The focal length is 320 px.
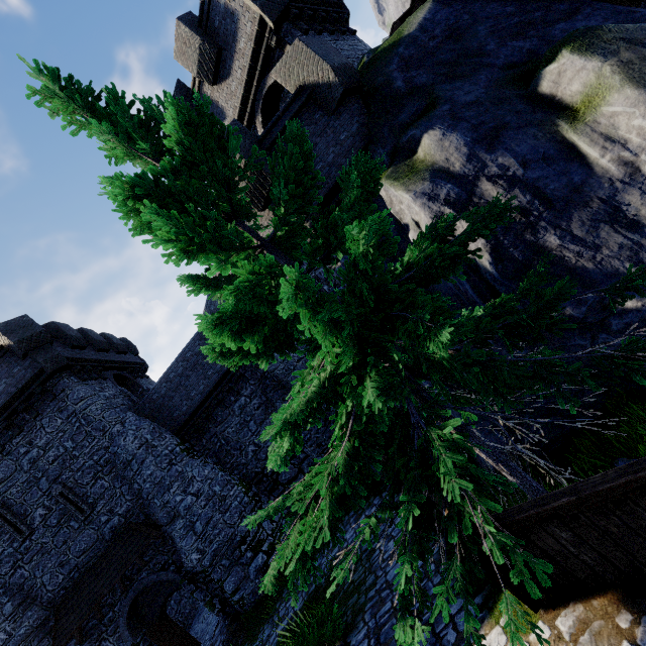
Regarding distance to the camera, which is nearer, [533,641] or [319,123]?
[533,641]

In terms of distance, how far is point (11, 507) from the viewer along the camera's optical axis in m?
14.7

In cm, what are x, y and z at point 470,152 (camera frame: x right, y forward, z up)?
(327, 714, 376)

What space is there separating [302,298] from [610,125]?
7167 millimetres

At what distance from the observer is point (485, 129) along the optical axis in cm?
713

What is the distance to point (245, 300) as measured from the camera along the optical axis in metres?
3.68

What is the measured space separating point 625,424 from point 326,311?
735 centimetres

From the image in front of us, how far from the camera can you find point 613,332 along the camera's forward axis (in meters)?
6.02

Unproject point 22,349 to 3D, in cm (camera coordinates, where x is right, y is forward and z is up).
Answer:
(-1387, 1492, -124)

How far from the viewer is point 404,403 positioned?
4258 mm

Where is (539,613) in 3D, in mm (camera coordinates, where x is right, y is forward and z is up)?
(2524, 3766, -3383)

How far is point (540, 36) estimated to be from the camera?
7.89m

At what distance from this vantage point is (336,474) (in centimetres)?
423

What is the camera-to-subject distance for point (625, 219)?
584cm

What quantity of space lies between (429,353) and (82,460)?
58.6 feet

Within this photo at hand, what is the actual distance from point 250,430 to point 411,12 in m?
20.1

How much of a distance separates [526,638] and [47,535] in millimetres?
19421

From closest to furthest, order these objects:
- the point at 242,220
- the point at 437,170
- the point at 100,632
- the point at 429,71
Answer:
the point at 242,220 < the point at 437,170 < the point at 429,71 < the point at 100,632

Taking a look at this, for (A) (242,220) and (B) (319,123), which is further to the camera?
(B) (319,123)

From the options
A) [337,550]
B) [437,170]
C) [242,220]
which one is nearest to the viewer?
[242,220]

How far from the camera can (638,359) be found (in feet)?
8.50

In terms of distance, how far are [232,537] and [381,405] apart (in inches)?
612

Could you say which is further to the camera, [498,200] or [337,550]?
[337,550]
